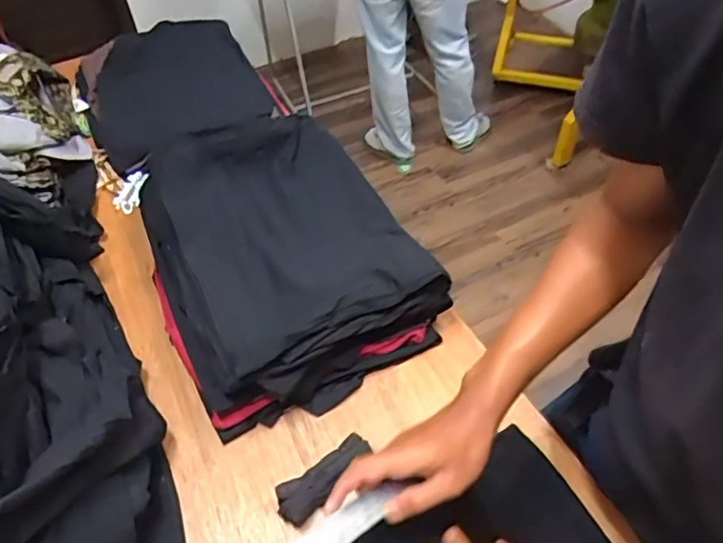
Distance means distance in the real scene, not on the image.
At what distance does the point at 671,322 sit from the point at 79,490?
0.558m

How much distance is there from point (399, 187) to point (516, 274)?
61.0cm

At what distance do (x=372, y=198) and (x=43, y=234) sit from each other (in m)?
0.494

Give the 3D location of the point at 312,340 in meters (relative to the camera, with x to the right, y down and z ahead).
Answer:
(-0.062, 0.087, 0.716)

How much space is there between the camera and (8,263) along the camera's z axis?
0.661 m

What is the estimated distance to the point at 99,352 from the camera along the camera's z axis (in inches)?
29.03

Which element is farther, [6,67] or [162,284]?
[6,67]

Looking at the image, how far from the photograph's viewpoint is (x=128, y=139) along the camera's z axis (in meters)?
1.102

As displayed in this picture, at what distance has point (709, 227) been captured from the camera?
32.5 centimetres

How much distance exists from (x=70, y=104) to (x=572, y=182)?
71.34 inches

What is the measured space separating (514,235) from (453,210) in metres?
0.251

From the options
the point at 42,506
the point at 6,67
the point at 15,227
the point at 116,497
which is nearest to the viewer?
the point at 42,506

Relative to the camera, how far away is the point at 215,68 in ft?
4.109

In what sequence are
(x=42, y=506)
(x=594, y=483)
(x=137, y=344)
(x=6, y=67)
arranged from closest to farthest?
1. (x=42, y=506)
2. (x=594, y=483)
3. (x=137, y=344)
4. (x=6, y=67)

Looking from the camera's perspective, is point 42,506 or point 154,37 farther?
point 154,37

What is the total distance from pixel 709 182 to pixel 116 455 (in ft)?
1.963

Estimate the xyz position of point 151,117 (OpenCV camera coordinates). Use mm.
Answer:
(-425, -311, 1137)

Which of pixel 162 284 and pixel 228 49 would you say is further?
pixel 228 49

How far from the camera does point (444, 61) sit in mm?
2111

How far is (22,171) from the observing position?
92.3cm

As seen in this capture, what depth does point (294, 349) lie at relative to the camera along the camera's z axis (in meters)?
0.706

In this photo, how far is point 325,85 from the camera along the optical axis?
2640mm

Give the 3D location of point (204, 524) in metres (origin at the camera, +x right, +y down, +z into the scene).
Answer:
(-0.185, 0.299, 0.664)
